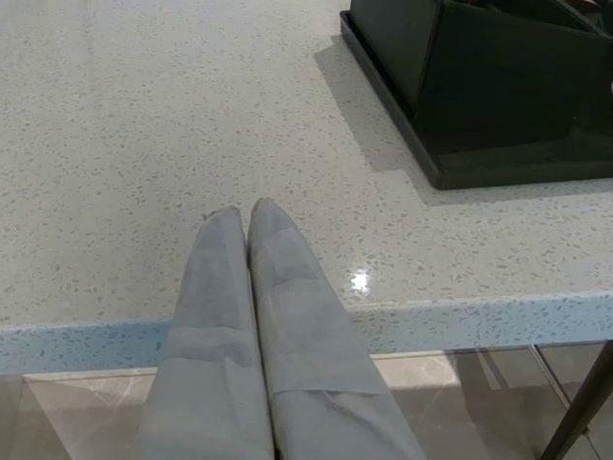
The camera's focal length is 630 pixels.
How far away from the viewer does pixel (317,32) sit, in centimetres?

About 55.5 centimetres

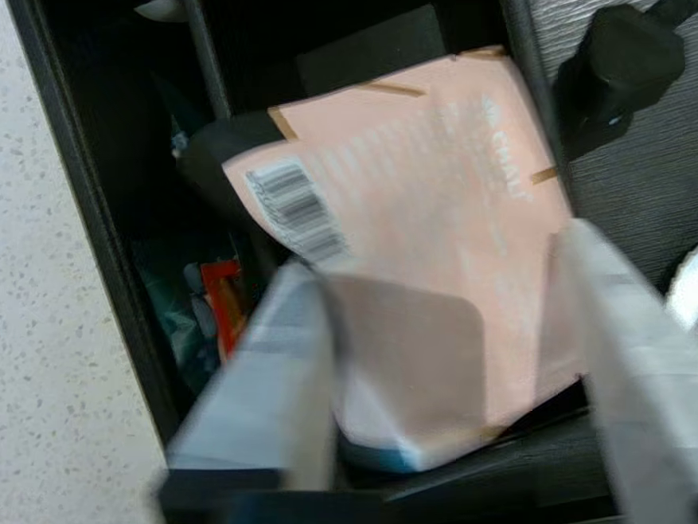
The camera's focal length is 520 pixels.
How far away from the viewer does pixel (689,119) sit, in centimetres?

About 18.6 centimetres

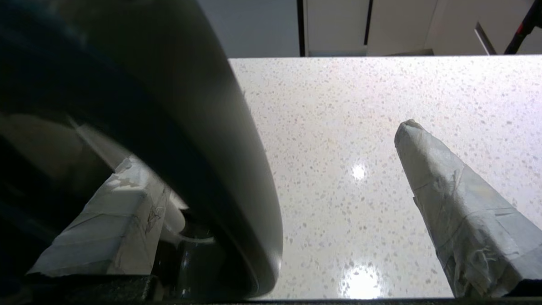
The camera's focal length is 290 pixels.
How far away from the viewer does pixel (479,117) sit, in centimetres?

About 30.5 centimetres

